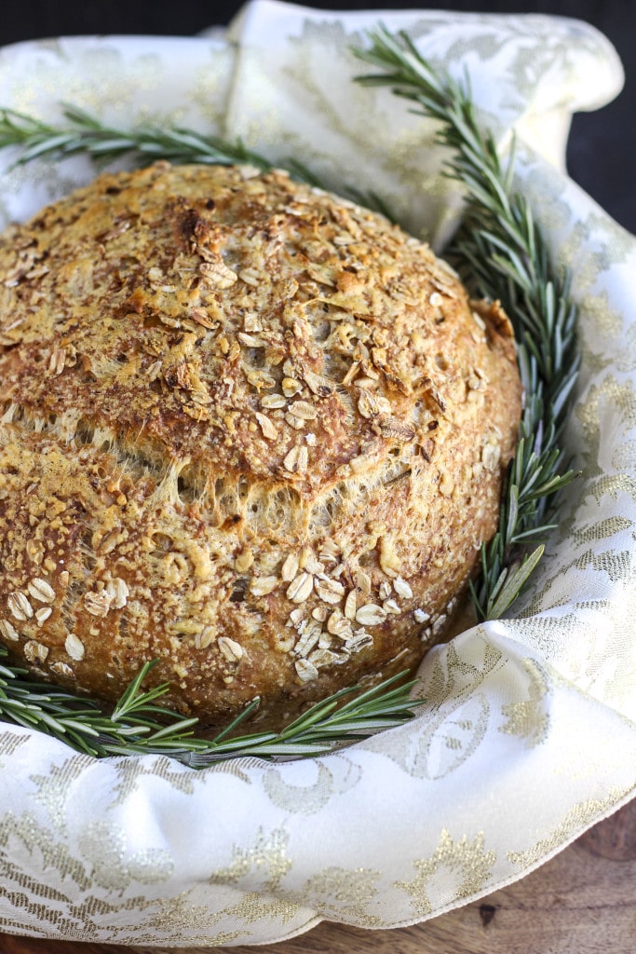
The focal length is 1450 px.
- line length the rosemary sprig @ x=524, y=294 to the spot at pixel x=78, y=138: 0.182 metres
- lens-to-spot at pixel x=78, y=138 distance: 0.557 metres
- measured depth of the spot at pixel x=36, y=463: 0.448 metres
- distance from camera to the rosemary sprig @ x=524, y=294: 0.517 metres
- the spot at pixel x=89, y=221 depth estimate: 0.494 metres
